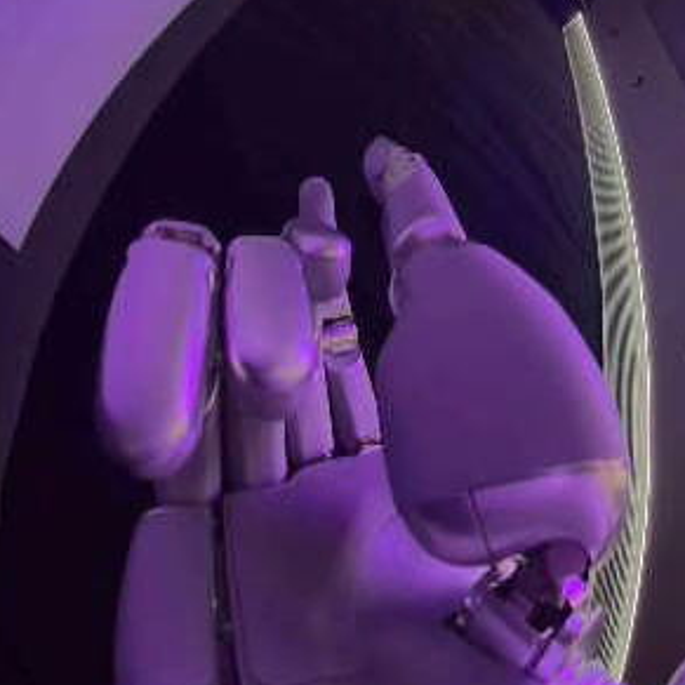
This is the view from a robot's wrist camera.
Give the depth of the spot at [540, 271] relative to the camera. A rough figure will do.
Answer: Approximately 37 in
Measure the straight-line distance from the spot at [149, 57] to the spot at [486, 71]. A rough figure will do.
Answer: Approximately 51 in
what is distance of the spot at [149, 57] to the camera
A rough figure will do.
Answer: Approximately 9 in
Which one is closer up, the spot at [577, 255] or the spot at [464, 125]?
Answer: The spot at [464, 125]
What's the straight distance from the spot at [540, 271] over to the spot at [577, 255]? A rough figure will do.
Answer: Approximately 13 in
